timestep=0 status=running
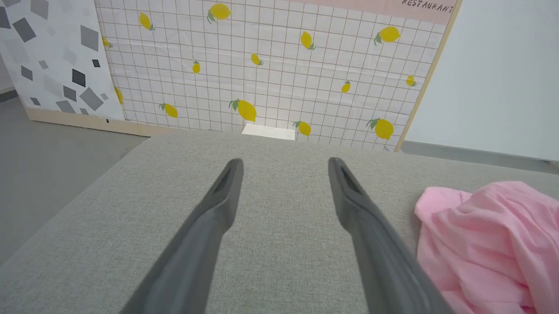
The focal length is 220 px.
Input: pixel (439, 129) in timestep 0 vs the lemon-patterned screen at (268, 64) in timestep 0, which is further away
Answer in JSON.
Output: {"estimate": "pixel (439, 129) in timestep 0"}
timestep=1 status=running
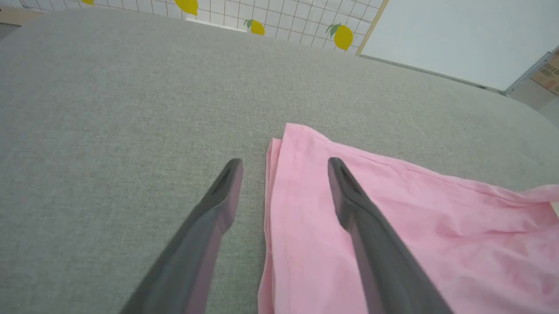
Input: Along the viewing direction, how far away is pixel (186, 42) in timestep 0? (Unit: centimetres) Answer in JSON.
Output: {"estimate_cm": 76.8}
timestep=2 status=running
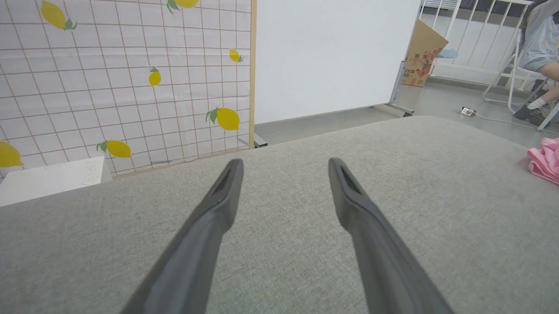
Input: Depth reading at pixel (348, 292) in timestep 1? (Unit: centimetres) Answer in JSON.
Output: {"estimate_cm": 14.9}
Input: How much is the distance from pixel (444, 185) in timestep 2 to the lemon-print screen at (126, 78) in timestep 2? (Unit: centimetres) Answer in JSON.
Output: {"estimate_cm": 67.5}
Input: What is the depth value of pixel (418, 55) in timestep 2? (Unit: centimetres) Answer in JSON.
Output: {"estimate_cm": 223.8}
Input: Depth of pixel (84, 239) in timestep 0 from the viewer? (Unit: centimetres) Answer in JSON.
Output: {"estimate_cm": 22.4}
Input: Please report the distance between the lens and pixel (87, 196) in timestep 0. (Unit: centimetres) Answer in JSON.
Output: {"estimate_cm": 27.8}
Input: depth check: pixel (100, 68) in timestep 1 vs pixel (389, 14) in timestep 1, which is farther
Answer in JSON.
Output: {"estimate": "pixel (389, 14) in timestep 1"}
